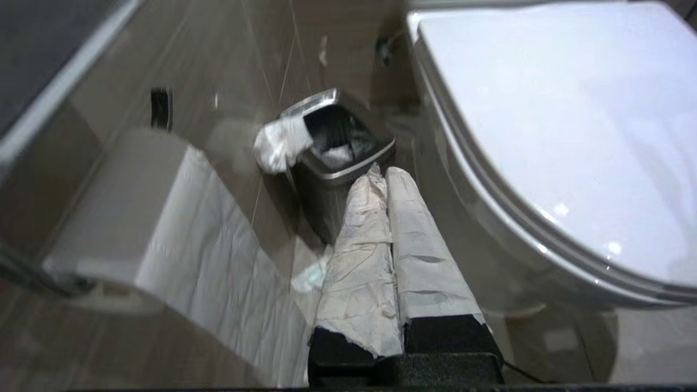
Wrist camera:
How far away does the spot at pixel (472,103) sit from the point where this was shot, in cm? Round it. about 46cm
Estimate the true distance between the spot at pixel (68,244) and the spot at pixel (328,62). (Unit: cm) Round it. about 99cm
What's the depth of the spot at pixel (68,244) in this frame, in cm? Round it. about 18cm
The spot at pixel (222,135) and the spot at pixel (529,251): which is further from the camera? the spot at pixel (222,135)
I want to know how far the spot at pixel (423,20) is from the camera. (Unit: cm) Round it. about 60cm
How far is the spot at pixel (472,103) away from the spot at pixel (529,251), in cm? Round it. about 20cm
